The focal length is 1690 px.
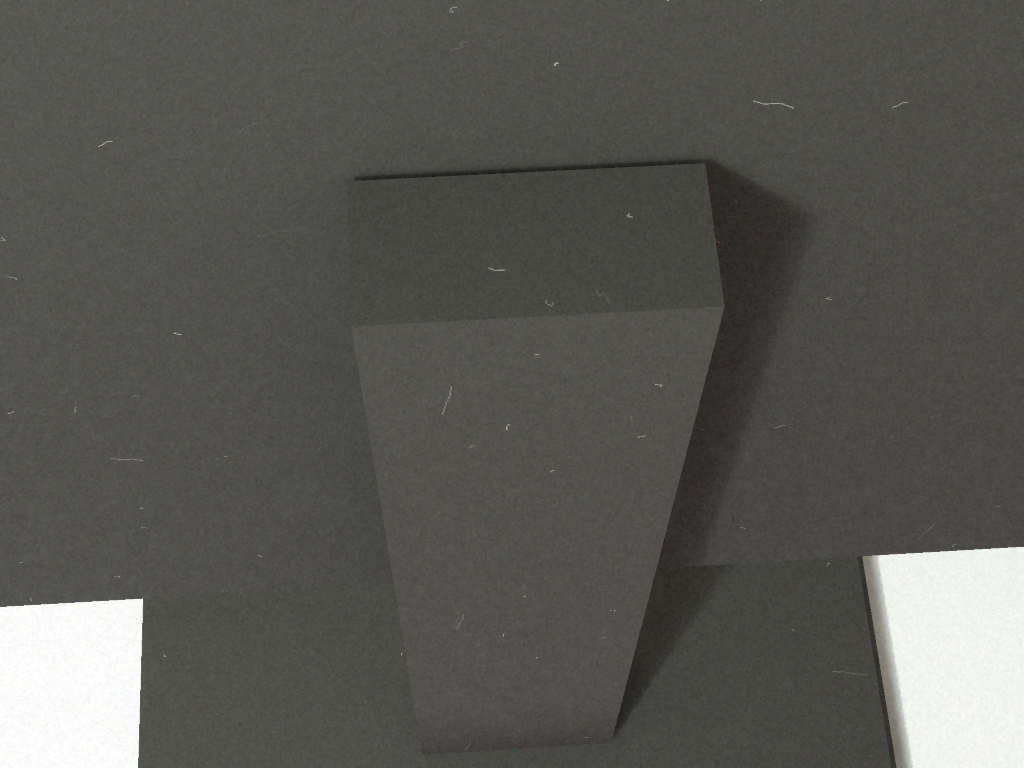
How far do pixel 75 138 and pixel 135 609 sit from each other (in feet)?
0.977

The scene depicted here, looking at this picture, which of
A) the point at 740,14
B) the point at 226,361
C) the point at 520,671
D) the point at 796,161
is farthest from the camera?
the point at 520,671

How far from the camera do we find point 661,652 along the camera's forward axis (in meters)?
0.505

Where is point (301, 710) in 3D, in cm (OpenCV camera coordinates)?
(-6.2, 9.6, 49.7)

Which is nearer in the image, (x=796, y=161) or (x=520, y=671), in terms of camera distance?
(x=796, y=161)

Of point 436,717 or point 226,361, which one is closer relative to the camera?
point 226,361

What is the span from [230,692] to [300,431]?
17.9 centimetres

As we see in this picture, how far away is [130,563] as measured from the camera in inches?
16.06

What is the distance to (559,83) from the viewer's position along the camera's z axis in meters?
0.242

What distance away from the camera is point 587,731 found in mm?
479

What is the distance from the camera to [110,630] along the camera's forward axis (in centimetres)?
51.7

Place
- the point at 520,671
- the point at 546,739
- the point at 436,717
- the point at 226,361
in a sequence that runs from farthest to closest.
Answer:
the point at 546,739, the point at 436,717, the point at 520,671, the point at 226,361

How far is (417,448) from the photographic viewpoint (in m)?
0.290

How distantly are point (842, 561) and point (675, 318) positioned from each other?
0.284 meters

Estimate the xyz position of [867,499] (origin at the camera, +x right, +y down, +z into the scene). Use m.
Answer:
(0.084, 0.027, 0.401)

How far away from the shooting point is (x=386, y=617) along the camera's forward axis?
1.671ft

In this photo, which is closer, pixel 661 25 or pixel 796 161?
pixel 661 25

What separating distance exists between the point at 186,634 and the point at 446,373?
0.269m

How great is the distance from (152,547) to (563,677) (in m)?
0.107

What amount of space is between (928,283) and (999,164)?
39 millimetres

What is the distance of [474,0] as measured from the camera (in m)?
0.224

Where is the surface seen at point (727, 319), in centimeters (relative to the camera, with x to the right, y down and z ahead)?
(4.0, -1.2, 31.2)

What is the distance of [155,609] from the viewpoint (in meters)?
0.510
